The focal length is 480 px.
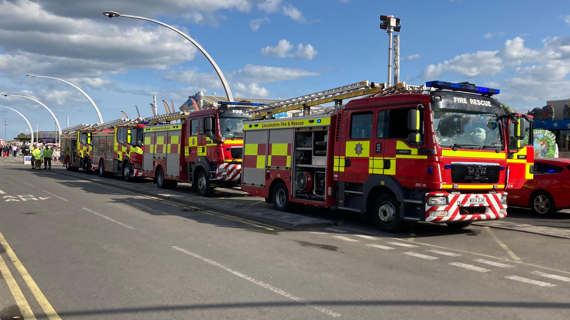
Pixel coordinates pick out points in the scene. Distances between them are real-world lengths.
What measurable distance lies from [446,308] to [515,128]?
612 cm

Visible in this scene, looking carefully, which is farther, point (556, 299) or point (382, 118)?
point (382, 118)

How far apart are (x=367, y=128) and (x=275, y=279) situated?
16.8ft

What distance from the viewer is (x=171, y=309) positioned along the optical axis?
5.08 m

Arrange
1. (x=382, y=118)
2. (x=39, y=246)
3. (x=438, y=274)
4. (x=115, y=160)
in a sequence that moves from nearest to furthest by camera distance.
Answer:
(x=438, y=274), (x=39, y=246), (x=382, y=118), (x=115, y=160)

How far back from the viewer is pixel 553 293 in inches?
229

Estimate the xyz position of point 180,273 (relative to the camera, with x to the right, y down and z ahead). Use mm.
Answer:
(-1434, 1560, 6539)

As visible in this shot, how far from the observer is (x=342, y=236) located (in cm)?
973

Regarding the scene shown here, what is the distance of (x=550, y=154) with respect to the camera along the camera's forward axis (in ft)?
73.2

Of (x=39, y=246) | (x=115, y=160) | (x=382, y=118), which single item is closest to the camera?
(x=39, y=246)

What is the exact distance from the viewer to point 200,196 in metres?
17.1

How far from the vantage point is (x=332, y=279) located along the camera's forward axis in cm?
632

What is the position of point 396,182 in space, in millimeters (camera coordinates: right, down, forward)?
(2246, 464, 9664)

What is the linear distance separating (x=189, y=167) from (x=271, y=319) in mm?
14184

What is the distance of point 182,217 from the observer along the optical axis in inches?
479

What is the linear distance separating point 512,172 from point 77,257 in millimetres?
9015

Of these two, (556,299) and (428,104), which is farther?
(428,104)

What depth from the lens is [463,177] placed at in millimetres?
9305

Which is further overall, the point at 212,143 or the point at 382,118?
the point at 212,143

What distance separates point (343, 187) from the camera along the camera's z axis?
1112 cm

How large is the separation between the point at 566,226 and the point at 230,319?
9722 mm

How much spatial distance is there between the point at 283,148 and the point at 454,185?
5175 mm

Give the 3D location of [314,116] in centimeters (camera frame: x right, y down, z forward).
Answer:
(75, -111, 1212)
